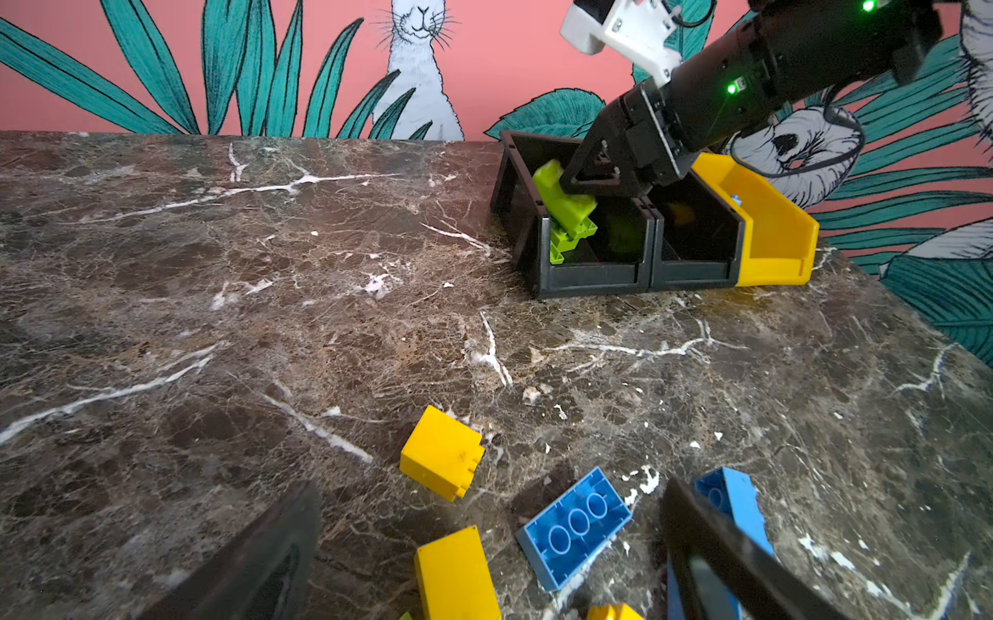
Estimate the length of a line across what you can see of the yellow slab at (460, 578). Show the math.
Physical size ≈ 3.4 cm
Edge pixels: (419, 589), (489, 572)
Size in pixels = sqrt((489 - 419)^2 + (589 - 572)^2) = 72 px
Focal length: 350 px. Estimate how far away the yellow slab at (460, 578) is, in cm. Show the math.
Depth = focal length * physical size / size in pixels = 350 * 3.4 / 72 = 16.5 cm
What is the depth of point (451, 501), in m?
0.214
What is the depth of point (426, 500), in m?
0.215
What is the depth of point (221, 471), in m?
0.202
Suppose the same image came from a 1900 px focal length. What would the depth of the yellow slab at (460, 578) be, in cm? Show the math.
Depth = focal length * physical size / size in pixels = 1900 * 3.4 / 72 = 89.7 cm
